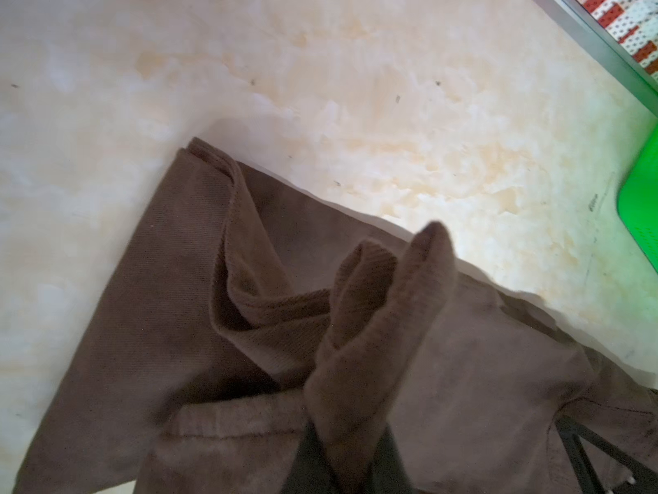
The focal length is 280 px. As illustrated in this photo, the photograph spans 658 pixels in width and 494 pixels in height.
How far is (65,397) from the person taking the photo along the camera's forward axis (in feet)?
0.638

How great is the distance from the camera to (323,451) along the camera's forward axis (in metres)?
0.066

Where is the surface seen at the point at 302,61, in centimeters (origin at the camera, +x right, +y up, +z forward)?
(-2.1, 14.4, 22.9)

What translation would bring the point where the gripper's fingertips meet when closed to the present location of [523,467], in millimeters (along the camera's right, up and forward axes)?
(233, -203, 232)

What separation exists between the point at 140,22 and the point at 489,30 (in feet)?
1.024

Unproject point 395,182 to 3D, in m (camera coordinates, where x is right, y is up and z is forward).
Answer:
(0.065, 0.058, 0.263)

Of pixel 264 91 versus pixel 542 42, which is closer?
pixel 264 91

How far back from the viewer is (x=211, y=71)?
213mm

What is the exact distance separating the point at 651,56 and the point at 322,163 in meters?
0.499

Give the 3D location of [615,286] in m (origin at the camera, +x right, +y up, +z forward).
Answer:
(0.410, -0.053, 0.373)

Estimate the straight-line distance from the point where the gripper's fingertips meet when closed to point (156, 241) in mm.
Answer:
168

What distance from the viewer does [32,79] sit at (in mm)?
187

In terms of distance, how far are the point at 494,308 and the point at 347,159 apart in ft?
0.693

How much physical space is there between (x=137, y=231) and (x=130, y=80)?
99 millimetres

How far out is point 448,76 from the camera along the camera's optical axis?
0.876 ft

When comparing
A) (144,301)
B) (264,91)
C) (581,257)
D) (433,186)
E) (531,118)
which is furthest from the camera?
(581,257)

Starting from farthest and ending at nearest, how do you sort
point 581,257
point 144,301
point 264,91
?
1. point 581,257
2. point 264,91
3. point 144,301

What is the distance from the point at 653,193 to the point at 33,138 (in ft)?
1.937

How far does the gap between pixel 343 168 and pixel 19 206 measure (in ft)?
0.741

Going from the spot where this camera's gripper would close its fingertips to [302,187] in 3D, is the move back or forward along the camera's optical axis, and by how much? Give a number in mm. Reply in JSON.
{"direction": "forward", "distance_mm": 144}

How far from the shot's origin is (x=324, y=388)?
7.7 centimetres

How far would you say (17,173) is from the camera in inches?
7.51

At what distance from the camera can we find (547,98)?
0.996ft

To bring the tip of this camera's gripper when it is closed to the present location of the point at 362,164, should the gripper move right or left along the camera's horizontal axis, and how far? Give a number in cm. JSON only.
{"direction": "right", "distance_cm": 2.6}

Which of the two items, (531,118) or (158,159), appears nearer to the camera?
(158,159)

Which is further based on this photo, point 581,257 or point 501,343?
point 581,257

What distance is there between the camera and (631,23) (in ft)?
1.096
